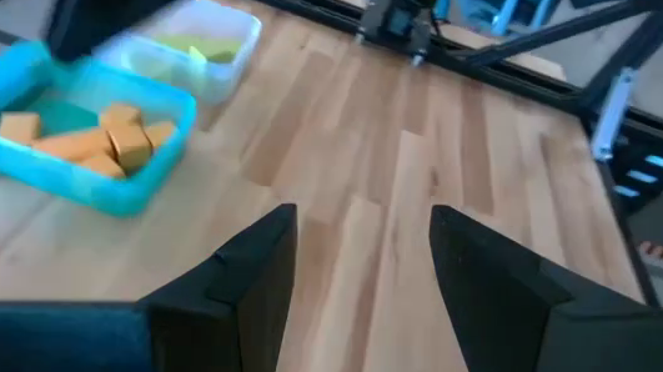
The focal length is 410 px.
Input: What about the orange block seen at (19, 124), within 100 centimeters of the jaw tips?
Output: Yes.
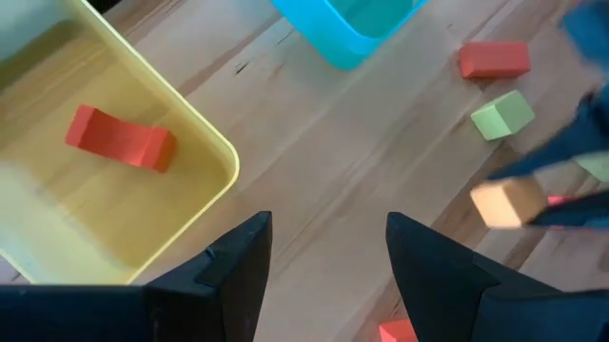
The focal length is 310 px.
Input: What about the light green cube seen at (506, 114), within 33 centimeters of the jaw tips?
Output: Yes.
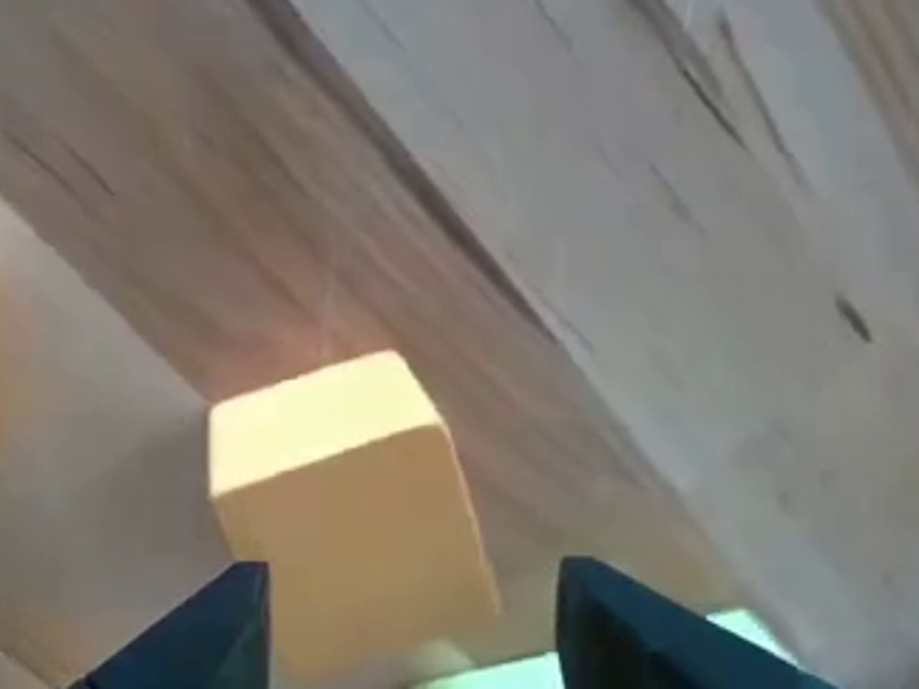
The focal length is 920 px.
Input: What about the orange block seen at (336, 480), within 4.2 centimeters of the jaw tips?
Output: Yes.
